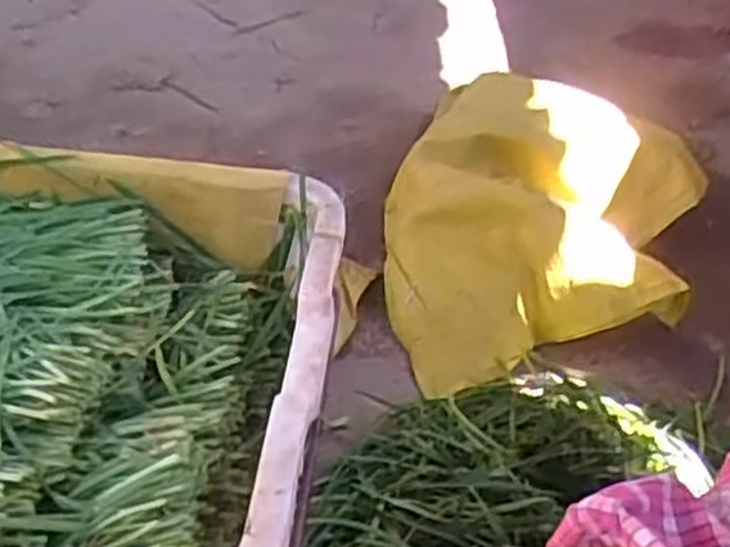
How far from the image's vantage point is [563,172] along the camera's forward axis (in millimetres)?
1330

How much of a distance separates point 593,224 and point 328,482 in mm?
564

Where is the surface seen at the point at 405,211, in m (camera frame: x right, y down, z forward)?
(0.055, -0.085, 1.256)

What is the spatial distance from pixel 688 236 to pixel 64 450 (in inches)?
41.09

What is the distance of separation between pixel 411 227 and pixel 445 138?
0.511 ft

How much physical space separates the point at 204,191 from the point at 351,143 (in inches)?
28.90

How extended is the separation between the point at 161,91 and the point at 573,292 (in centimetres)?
81.4

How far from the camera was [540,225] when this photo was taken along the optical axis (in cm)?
121.3

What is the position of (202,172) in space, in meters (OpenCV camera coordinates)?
(-0.148, -0.092, 0.829)

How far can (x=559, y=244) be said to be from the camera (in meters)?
1.218

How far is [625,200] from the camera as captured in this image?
4.488ft

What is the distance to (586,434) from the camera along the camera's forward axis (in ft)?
3.072

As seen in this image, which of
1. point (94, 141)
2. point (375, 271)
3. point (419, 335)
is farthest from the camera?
point (94, 141)

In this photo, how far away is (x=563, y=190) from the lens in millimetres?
1320

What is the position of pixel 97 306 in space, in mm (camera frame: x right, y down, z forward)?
(-208, 25, 708)

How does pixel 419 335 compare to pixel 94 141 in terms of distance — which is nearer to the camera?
pixel 419 335

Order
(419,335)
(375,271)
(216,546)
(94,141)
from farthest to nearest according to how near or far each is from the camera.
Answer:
1. (94,141)
2. (375,271)
3. (419,335)
4. (216,546)

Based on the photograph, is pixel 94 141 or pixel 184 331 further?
pixel 94 141

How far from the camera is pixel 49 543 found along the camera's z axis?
1.888 feet

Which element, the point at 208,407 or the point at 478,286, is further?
the point at 478,286

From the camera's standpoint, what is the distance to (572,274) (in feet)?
3.931

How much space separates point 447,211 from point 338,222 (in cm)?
46.6

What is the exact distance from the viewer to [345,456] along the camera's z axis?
1.037 metres
